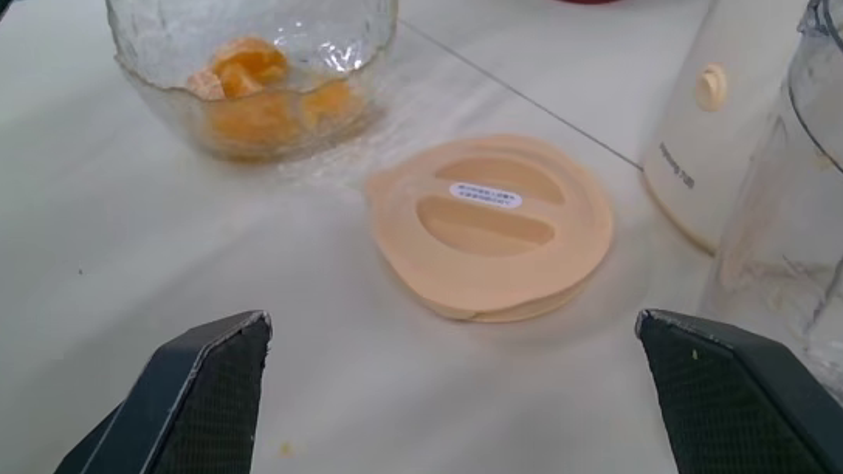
1. Looking at a see-through print of this image from the printed side, is the cream round lid to the right or left of the blender jar?
left
2. If a second camera were placed far out along the first camera's view direction, facing back at it, which object would it see as closer, the cream round lid or the blender jar?
the cream round lid
3. Would a small pan to the right move the blender jar closer to the edge of the picture?
no
4. With only the camera's flash as light, would the blender jar receive less flash light than the cream round lid?
no
